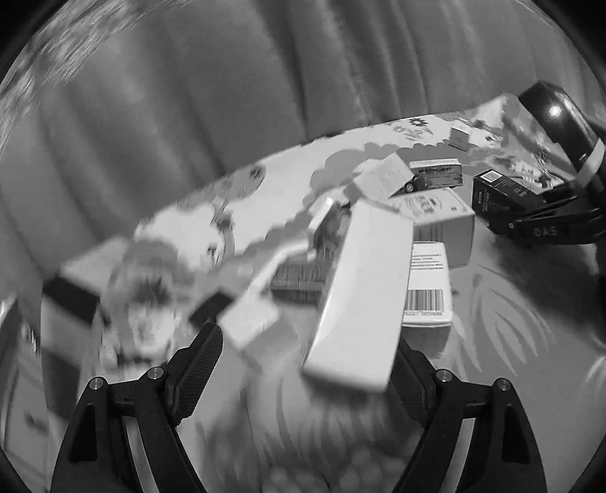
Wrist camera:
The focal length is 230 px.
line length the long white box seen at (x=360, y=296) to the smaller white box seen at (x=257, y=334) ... 84 mm
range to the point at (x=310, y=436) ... 112 mm
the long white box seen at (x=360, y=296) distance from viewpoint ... 95 mm
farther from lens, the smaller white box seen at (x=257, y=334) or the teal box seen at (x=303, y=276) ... the teal box
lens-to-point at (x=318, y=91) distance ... 335 mm
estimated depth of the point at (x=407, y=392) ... 73 mm
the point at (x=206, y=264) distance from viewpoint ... 313 mm
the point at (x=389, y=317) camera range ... 91 mm
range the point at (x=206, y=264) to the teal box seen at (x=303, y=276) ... 186 mm
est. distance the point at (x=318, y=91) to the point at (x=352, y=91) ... 83 mm
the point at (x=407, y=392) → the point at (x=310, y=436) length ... 76 mm
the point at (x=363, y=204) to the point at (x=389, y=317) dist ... 58 mm
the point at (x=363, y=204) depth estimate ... 114 mm
